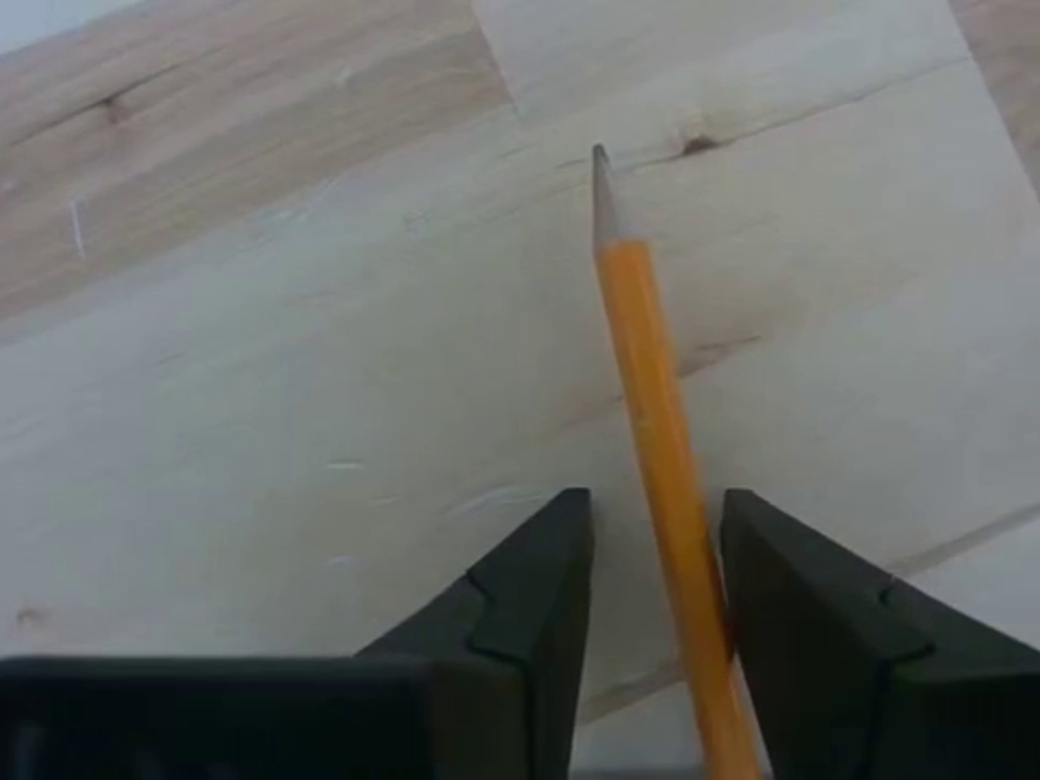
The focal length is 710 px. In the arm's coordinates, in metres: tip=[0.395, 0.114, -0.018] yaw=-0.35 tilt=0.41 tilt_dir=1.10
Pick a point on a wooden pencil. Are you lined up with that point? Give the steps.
Wooden pencil: at (651, 453)
Going straight down, the gripper lands at: (657, 512)
Offset right in the picture ≈ -0.002 m
Offset up in the picture ≈ 0.009 m
Picture right, in the arm's axes = (cos(yaw), sin(yaw)) = (cos(-0.35), sin(-0.35)) = (0.939, -0.343)
Picture up, in the arm's axes = (-sin(yaw), cos(yaw)) = (0.343, 0.939)
Move = offset right × picture right + offset up × picture up = -0.002 × (0.939, -0.343) + 0.009 × (0.343, 0.939) = (0.001, 0.009) m
New position = tip + move = (0.395, 0.114) + (0.001, 0.009) = (0.396, 0.123) m
Distance to move = √(0.001² + 0.009²) = 0.009 m
Lined up (within 0.02 m)? 0.009 < 0.02, so yes
